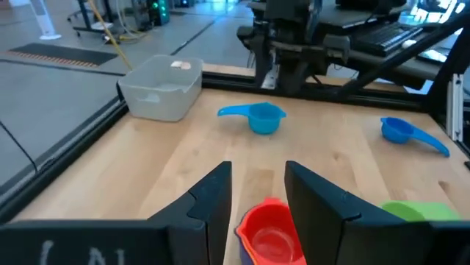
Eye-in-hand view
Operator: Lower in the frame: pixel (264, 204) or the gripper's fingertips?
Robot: pixel (264, 204)
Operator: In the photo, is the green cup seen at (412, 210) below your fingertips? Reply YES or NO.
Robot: YES
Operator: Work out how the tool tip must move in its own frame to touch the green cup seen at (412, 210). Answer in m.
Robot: right 0.226 / down 0.149 / forward 0.168
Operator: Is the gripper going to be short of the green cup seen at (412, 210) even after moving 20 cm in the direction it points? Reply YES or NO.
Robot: NO
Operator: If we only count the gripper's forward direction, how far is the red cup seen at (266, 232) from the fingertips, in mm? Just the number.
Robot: 136
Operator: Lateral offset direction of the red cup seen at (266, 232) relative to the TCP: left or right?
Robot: right
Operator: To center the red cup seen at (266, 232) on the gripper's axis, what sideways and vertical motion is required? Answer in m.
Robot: right 0.026 / down 0.157
